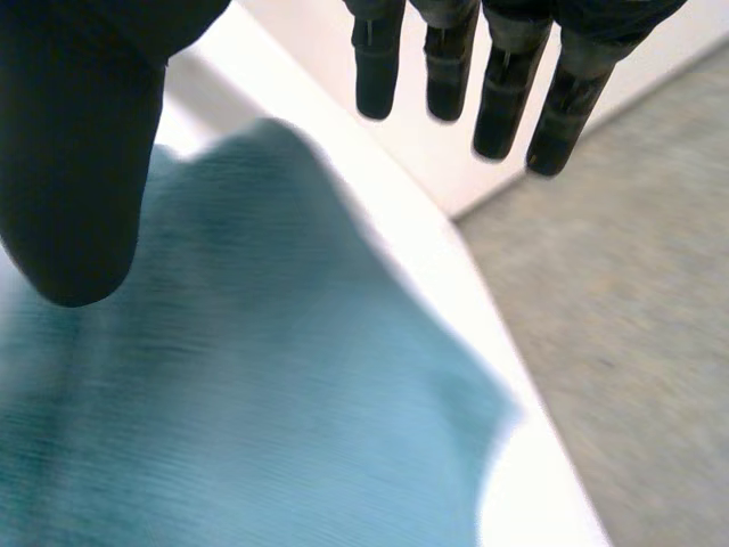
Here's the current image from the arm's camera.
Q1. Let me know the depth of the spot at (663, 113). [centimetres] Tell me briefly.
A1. The spot at (663, 113) appears at a camera distance of 69.3 cm.

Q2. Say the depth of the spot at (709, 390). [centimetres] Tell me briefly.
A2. The spot at (709, 390) has a depth from the camera of 51.6 cm.

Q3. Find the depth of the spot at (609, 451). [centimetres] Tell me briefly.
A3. The distance between the lens and the spot at (609, 451) is 55.1 cm.

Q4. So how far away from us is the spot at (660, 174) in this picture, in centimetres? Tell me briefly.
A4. In camera coordinates, the spot at (660, 174) has a depth of 65.7 cm.

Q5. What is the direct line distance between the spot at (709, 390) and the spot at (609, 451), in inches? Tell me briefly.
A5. Between the spot at (709, 390) and the spot at (609, 451), the distance is 5.2 in.

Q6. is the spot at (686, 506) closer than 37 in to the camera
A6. yes

